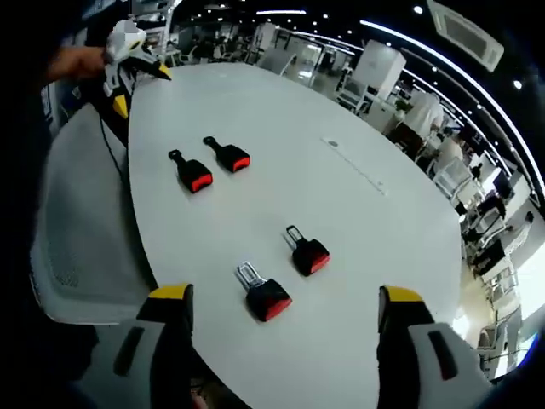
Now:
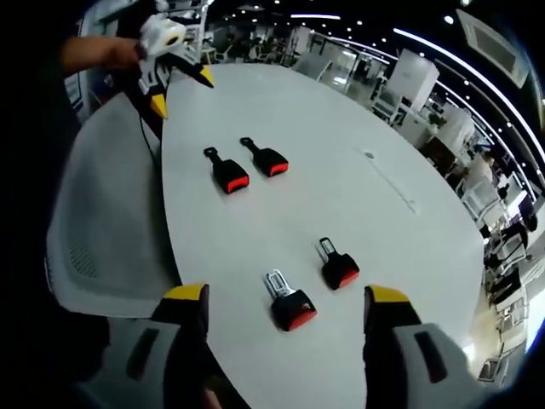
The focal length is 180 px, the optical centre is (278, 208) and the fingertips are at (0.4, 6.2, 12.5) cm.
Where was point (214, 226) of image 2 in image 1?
[183, 225]
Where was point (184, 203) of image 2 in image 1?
[153, 207]
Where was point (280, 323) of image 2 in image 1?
[256, 314]
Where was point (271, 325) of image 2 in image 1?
[247, 316]
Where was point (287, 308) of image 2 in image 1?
[261, 298]
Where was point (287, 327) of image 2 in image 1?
[263, 317]
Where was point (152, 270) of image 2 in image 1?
[129, 276]
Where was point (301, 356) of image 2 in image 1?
[284, 345]
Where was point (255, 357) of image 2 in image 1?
[238, 351]
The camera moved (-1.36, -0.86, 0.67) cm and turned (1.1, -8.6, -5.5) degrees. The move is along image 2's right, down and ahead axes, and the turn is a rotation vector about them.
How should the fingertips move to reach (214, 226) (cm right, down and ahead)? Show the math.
Same point in image 1: (183, 225)
Lens distortion: small
Without the rotation = (183, 225) rotated by (-1.1, 8.6, 5.5) degrees = (214, 220)
Disparity in y = 220 - 226 = -6 px, too small to triangulate
Depth by eye ≈ 28.3 cm
Right of the camera ≈ -10.6 cm
Down from the camera ≈ 2.9 cm
From the fingertips = (right, down, depth) - fingertips = (-10.6, 2.9, 28.3) - (0.4, 6.2, 12.5) = (-11.0, -3.3, 15.8) cm
If I closed now, would that point be between the fingertips? no
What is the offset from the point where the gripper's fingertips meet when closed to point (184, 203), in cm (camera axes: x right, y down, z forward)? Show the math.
Same point in image 1: (153, 207)
Lens distortion: too large to triangulate
Depth by eye ≈ 29.7 cm
Right of the camera ≈ -17.1 cm
Down from the camera ≈ -1.0 cm
From the fingertips = (right, down, depth) - fingertips = (-17.1, -1.0, 29.7) - (0.4, 6.2, 12.5) = (-17.5, -7.2, 17.2) cm
If I closed now, would that point be between the fingertips? no
